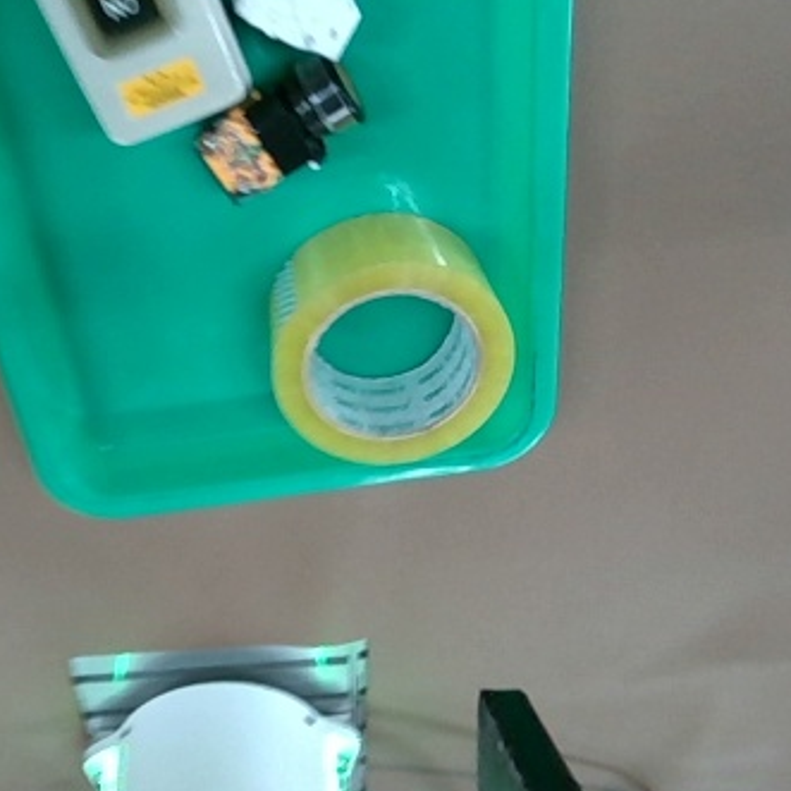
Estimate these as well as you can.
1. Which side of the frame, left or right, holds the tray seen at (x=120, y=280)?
Left.
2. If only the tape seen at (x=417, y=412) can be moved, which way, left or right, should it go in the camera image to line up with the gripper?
Left.
